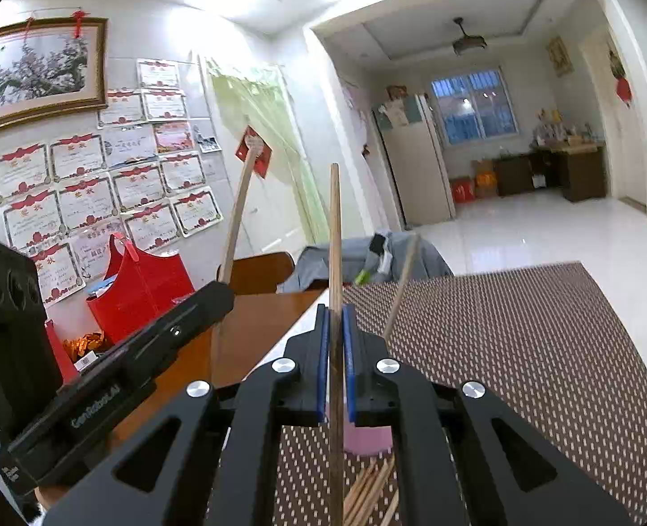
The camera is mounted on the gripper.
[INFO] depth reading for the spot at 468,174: 12.8 ft.
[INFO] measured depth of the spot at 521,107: 9.8 ft.
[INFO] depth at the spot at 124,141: 3.0 ft.
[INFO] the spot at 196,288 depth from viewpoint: 4.1 ft.
